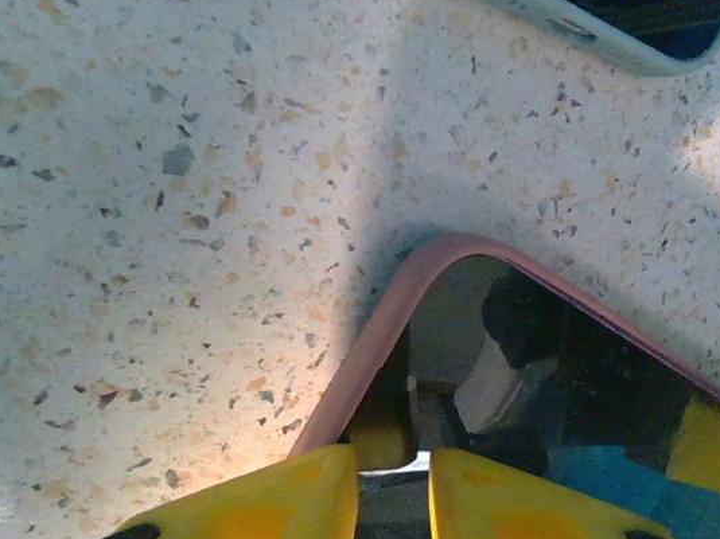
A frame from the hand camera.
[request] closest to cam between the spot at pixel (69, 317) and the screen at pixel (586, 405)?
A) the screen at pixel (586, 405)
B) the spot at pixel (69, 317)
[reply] B)
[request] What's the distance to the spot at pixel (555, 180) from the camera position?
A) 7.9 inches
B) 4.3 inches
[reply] B)
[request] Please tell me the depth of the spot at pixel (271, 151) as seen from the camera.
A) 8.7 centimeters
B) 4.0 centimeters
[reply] A)
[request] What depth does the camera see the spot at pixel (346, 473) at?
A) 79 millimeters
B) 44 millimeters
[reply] A)
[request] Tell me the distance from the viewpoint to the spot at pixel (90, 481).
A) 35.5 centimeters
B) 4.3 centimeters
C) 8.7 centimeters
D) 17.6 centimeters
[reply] C)
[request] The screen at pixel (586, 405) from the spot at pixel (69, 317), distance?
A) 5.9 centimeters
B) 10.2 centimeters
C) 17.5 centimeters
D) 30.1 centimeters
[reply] B)
